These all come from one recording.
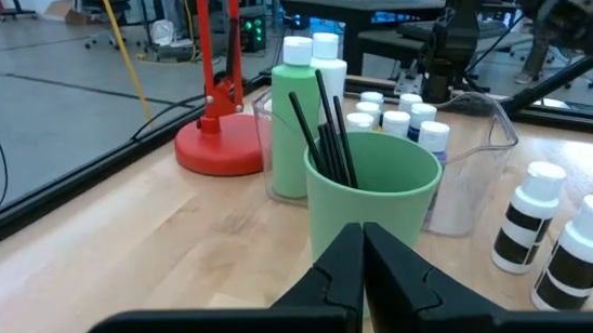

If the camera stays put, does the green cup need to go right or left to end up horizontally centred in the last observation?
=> left
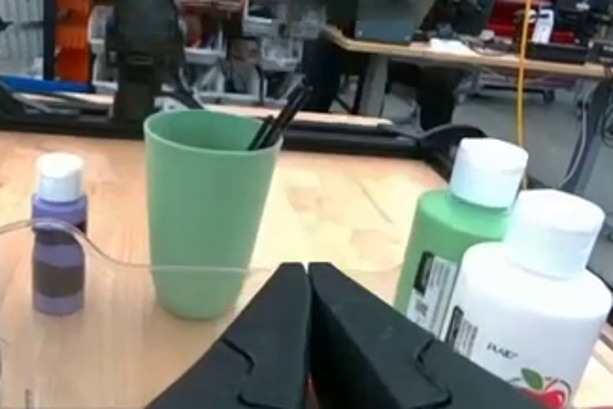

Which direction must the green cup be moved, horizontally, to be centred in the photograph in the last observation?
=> right
